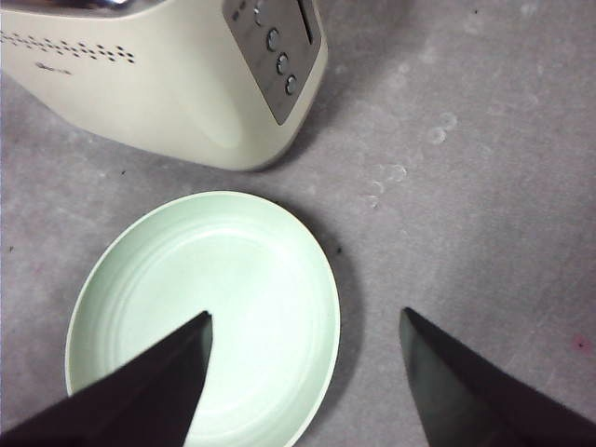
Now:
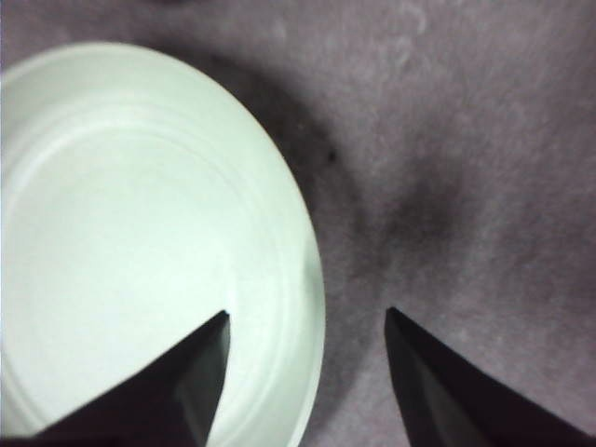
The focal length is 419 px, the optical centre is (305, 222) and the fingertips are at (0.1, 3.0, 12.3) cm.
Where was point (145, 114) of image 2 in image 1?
[236, 227]
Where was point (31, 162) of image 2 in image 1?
[161, 253]
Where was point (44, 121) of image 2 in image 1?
[175, 231]
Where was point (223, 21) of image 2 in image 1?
[282, 185]
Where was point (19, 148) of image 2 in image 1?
[156, 245]
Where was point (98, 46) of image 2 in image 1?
[210, 192]
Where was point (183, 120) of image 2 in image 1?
[259, 228]
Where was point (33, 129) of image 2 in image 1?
[168, 235]
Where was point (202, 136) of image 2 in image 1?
[268, 236]
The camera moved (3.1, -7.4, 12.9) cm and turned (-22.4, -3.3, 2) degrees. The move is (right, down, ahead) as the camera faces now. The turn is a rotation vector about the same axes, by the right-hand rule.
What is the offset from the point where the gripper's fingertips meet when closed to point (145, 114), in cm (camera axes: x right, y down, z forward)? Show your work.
Same point in image 1: (236, 227)
Lens distortion: small
With the camera's turn undone = (236, 227) rotated by (22.4, 3.3, -2) degrees = (254, 58)
Shift in x = 254 − 145 = 109 px
Pixels from centre = 254 − 305 = -51 px
Depth = (focal length × move right − pixels from centre × move ahead) ÷ shift = (419 × 3.1 − (-51) × 12.9) ÷ 109 = (1298.9 − (-657.9)) ÷ 109 = 1956.8 ÷ 109 = 18.0 cm
Right of the camera = (x − centre x) × depth ÷ focal length = (145 − 305) × 18.0 ÷ 419 = -6.9 cm
Down from the camera = (y − centre y) × depth ÷ focal length = (114 − 222) × 18.0 ÷ 419 = -4.6 cm
Offset = (right, down, depth) − fingertips = (-6.9, -4.6, 18.0) − (0.1, 3.0, 12.3) = (-7.0, -7.6, 5.7) cm
Between the fingers? no
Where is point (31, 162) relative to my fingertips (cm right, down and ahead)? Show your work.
Same point in image 1: (161, 253)
Lens distortion: small
With the camera's turn undone = (161, 253) rotated by (22.4, 3.3, -2) degrees = (180, 90)
Shift in x = 180 − 31 = 149 px
Pixels from centre = 180 − 305 = -125 px
Depth = (focal length × move right − pixels from centre × move ahead) ÷ shift = (419 × 3.1 − (-125) × 12.9) ÷ 149 = (1298.9 − (-1612.5)) ÷ 149 = 2911.4 ÷ 149 = 19.5 cm
Right of the camera = (x − centre x) × depth ÷ focal length = (31 − 305) × 19.5 ÷ 419 = -12.8 cm
Down from the camera = (y − centre y) × depth ÷ focal length = (162 − 222) × 19.5 ÷ 419 = -2.8 cm
Offset = (right, down, depth) − fingertips = (-12.8, -2.8, 19.5) − (0.1, 3.0, 12.3) = (-12.9, -5.8, 7.2) cm
Between the fingers? no
